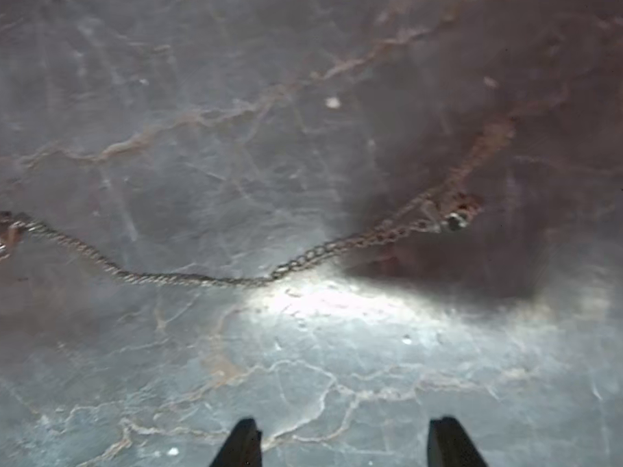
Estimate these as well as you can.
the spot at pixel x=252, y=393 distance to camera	0.154 m
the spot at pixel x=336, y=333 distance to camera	0.139 m
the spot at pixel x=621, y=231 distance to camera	0.107 m
